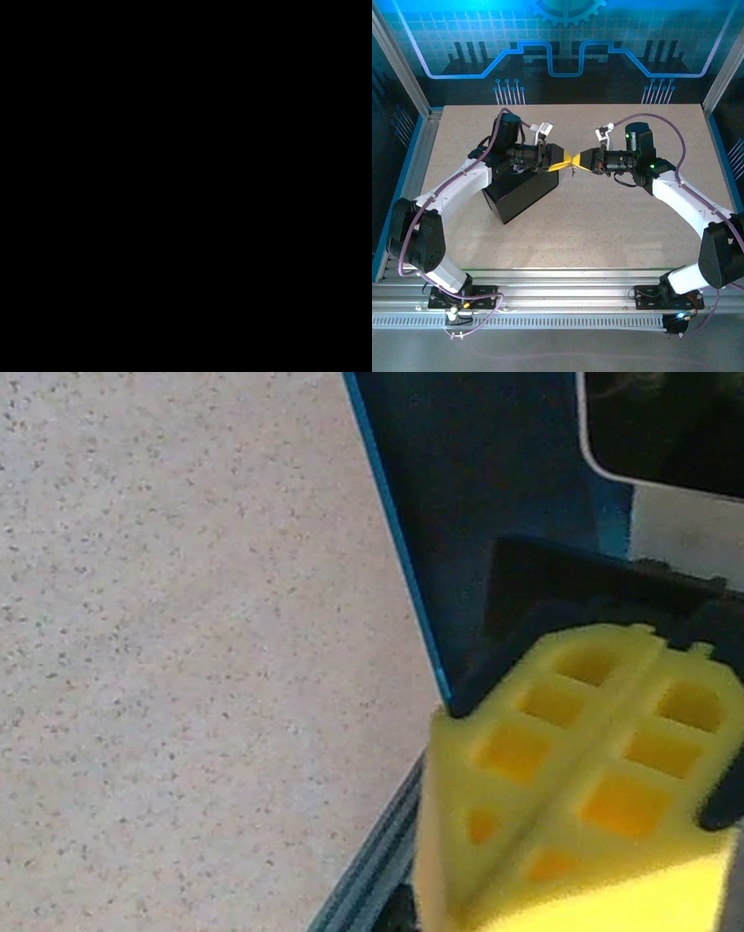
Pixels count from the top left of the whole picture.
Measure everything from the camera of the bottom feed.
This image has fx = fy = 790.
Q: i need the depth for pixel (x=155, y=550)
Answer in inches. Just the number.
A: 17.0
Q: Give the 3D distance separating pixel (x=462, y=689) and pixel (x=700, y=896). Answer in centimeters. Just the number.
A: 4.9
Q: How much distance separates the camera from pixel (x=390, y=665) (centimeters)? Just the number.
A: 65.9
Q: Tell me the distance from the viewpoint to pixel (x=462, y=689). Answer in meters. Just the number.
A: 0.128
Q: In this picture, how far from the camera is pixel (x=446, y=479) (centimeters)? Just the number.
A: 69.8
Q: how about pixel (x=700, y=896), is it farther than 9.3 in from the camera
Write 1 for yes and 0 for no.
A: 0
